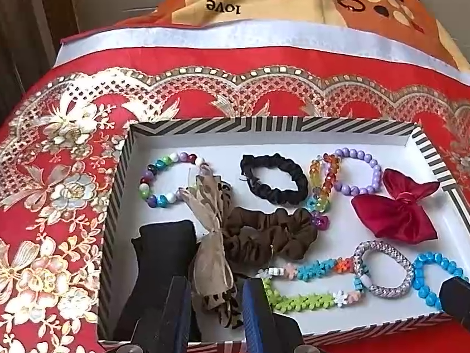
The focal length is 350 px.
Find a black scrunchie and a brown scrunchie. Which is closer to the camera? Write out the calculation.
Black scrunchie: pixel (263, 191), depth ≈ 31.7 cm
Brown scrunchie: pixel (257, 237), depth ≈ 27.7 cm
Depths: 27.7 < 31.7
Closer to the camera: brown scrunchie
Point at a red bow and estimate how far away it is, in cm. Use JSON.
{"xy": [400, 219], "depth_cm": 27.4}
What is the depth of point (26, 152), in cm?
37.6
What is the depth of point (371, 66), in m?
0.418
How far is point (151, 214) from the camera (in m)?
0.309
